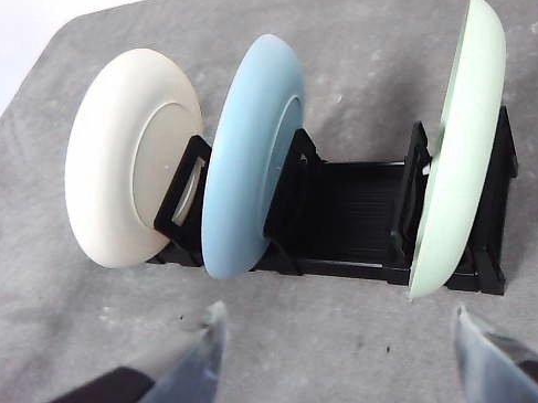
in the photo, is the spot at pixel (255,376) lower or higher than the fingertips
lower
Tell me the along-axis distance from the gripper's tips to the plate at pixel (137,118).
28.7 cm
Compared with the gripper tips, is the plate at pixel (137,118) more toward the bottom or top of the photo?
top
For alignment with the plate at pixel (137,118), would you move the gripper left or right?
left
